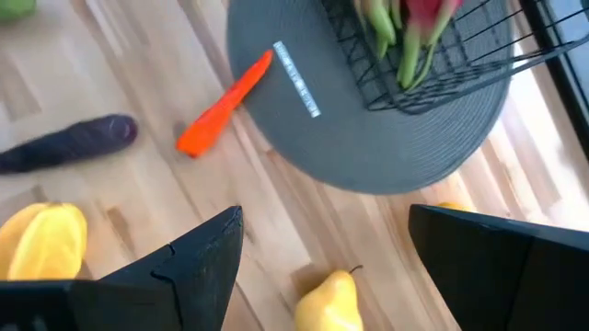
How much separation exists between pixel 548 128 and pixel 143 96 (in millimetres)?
532

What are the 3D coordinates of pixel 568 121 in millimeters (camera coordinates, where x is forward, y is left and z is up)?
(419, -382, 62)

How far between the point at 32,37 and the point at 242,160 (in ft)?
0.840

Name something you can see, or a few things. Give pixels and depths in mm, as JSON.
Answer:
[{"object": "yellow pear", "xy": [328, 302], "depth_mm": 314}, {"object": "orange carrot", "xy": [225, 104], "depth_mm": 323}]

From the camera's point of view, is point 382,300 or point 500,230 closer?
point 500,230

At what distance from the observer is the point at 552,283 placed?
52 millimetres

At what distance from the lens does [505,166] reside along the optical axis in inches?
15.93

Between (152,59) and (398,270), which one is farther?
(398,270)

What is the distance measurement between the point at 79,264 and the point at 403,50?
415 millimetres

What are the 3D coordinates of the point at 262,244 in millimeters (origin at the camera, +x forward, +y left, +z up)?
(352, 44, -93)

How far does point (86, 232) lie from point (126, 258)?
0.055 metres

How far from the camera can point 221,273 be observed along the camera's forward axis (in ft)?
0.275

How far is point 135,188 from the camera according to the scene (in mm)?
330

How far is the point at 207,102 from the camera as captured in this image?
343 millimetres

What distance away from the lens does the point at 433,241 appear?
3.50 inches

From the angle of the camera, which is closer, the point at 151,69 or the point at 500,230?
the point at 500,230

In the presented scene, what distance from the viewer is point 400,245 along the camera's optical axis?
38.1cm

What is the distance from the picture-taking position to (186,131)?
314 millimetres
